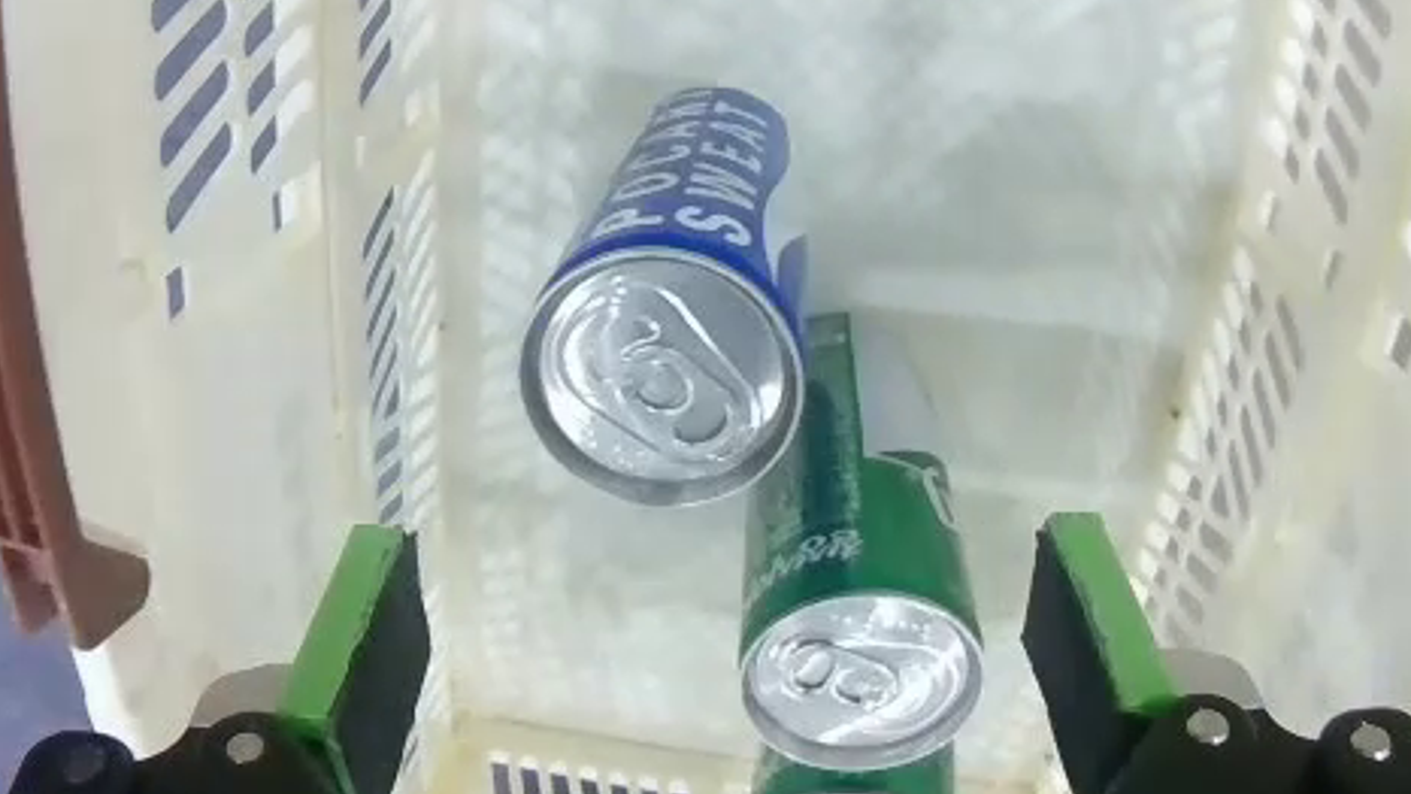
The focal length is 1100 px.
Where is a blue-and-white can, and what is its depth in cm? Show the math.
Position in the image: (670, 310)
Edge pixels: (540, 296), (797, 296)
Apparent size = 797 - 540 = 257 px
True size ~ 4.5 cm
Distance from the camera = focal length * true size / apparent size = 1100 * 4.5 / 257 = 19.3 cm
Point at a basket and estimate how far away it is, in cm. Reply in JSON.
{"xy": [158, 113], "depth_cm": 15.5}
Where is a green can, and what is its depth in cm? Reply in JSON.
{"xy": [858, 601], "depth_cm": 20.9}
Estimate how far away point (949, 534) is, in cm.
23.5
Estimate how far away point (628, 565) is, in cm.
37.0
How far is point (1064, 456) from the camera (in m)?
0.332
